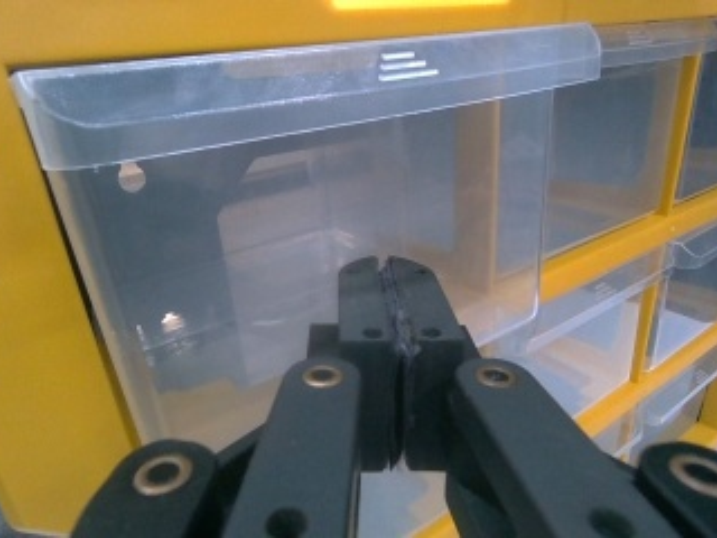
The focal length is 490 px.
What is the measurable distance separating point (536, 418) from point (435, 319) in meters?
0.028

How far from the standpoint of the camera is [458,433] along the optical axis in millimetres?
77

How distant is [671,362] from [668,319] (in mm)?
31

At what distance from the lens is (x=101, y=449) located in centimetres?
9.7

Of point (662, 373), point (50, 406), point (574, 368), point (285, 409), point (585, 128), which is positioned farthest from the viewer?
point (662, 373)

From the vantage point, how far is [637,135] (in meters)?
0.204

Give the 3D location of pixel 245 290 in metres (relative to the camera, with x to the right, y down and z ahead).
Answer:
(-0.025, 0.005, 0.107)

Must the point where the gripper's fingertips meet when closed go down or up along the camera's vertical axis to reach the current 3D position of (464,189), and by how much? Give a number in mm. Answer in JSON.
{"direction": "up", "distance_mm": 31}

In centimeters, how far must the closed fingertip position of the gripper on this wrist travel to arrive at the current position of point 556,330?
11.3

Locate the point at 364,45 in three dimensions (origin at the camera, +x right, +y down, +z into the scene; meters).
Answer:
(0.001, -0.037, 0.080)

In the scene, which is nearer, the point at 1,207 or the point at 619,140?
the point at 1,207

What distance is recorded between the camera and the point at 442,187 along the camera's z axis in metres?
0.148

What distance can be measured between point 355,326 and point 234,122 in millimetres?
41

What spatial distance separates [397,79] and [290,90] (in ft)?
0.069

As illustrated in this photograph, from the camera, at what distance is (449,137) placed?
0.461ft

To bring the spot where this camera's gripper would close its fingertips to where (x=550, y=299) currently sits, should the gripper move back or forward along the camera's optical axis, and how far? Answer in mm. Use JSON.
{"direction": "forward", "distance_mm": 78}

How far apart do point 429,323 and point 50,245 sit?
2.69 inches

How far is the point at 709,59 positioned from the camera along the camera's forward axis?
21.3 cm

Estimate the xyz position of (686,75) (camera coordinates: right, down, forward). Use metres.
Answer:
(0.135, -0.080, 0.206)

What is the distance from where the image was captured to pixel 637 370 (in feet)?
0.882

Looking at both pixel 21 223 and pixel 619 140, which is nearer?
pixel 21 223

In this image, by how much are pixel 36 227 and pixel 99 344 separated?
0.085 feet

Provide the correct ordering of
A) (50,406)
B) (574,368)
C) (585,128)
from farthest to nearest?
(574,368) → (585,128) → (50,406)

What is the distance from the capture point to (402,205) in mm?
140

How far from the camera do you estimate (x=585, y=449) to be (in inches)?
2.36

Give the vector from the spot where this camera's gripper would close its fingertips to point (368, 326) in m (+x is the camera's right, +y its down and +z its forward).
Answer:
(-0.003, 0.004, -0.025)

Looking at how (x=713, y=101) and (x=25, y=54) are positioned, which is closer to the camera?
(x=25, y=54)
